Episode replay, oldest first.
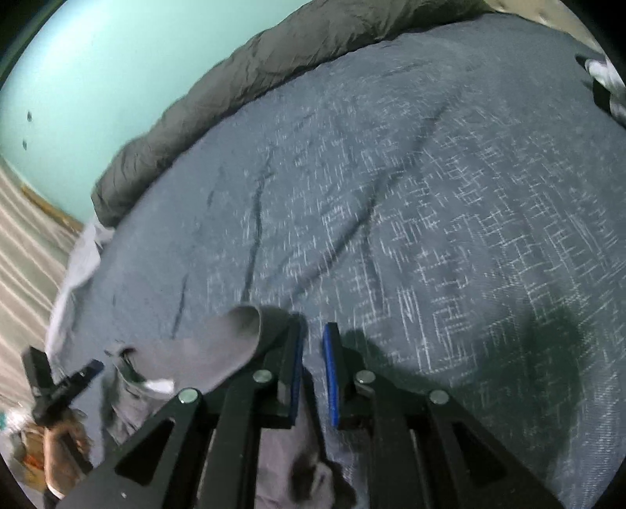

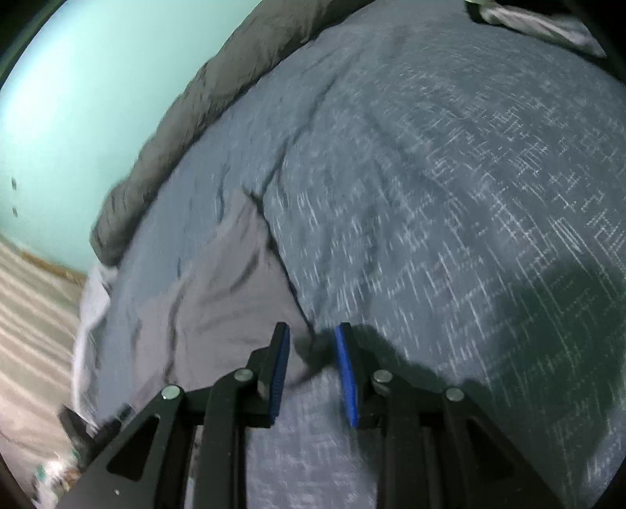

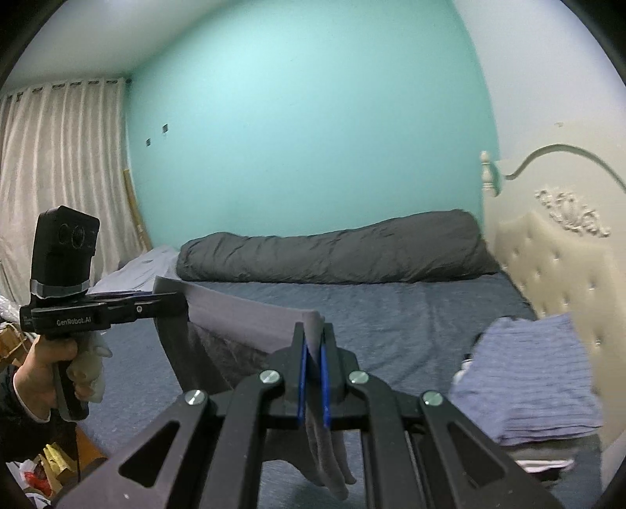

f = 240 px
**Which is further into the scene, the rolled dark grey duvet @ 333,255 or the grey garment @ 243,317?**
That's the rolled dark grey duvet.

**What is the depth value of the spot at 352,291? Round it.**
Roughly 108 centimetres from the viewpoint.

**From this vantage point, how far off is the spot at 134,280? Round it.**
About 134 centimetres.

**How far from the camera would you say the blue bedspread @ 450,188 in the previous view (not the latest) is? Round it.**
I'd estimate 12 centimetres.

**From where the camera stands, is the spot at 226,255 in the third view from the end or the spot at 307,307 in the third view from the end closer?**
It looks like the spot at 307,307 in the third view from the end is nearer.

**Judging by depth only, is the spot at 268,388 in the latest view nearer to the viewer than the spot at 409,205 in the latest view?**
Yes.

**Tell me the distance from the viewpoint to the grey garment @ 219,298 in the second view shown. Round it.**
The grey garment @ 219,298 in the second view shown sits about 23 centimetres away.

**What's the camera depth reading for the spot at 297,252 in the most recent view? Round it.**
123 centimetres or so.

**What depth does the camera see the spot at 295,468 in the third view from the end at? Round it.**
Its depth is about 11 centimetres.

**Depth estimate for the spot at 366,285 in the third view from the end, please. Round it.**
15 centimetres or so.

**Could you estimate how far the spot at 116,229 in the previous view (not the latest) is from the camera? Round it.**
The camera is 86 centimetres from the spot at 116,229 in the previous view (not the latest).

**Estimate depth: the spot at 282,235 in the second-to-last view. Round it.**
Looks like 20 centimetres.

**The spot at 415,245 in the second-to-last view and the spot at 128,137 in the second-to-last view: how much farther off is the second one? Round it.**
It's 70 centimetres farther away.

